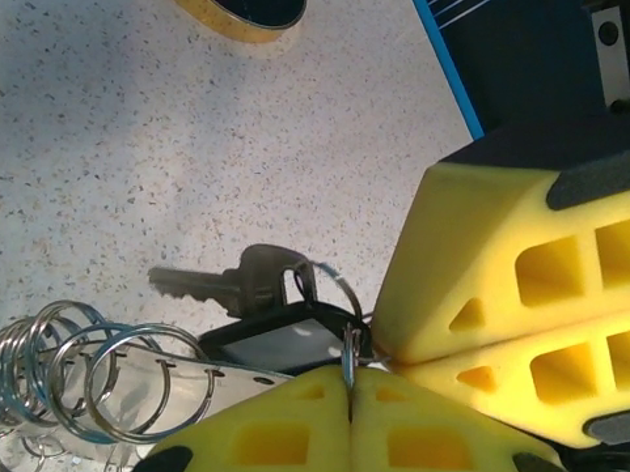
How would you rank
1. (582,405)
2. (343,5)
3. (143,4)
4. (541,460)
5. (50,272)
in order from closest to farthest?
(541,460), (582,405), (50,272), (143,4), (343,5)

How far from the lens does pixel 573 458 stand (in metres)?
0.383

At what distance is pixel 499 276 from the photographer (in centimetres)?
7.9

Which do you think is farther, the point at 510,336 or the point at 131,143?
the point at 131,143

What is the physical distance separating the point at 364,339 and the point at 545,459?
3.8cm

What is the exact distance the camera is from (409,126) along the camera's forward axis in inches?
20.76

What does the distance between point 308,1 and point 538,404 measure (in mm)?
447

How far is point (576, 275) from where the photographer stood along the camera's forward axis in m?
0.079

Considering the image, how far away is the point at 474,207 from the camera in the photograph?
0.082 metres

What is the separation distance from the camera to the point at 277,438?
0.247 ft

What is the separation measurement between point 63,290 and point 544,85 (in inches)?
24.05

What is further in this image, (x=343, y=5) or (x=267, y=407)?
(x=343, y=5)

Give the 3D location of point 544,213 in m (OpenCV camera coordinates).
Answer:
(0.035, -0.003, 0.075)

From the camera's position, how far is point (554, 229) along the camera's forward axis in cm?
7.6

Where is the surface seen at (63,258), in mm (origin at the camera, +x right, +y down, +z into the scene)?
(-118, 10, 246)

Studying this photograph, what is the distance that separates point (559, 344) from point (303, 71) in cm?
37.6

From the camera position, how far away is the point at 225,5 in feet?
1.135

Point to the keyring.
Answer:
[70, 373]
